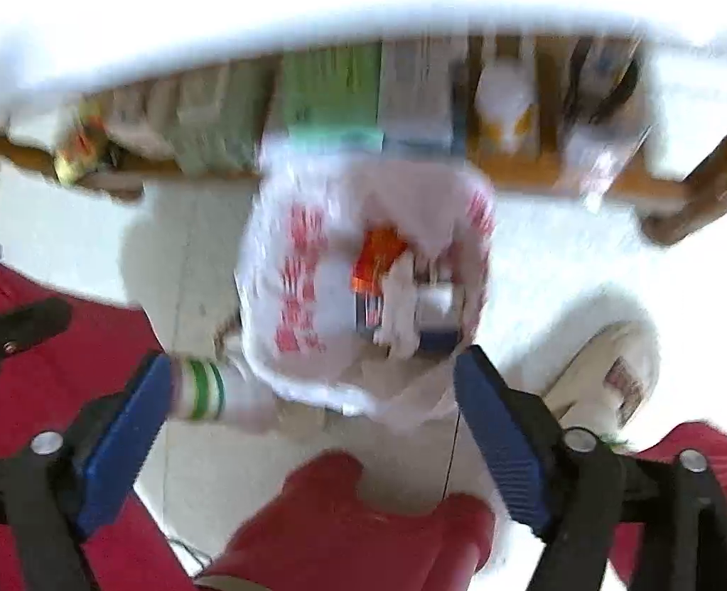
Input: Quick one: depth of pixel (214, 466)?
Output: around 689 millimeters
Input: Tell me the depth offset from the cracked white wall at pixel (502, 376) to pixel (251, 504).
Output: no cracked white wall in view
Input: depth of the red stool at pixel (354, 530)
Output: around 417 millimeters
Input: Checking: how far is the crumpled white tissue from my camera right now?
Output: around 524 millimeters
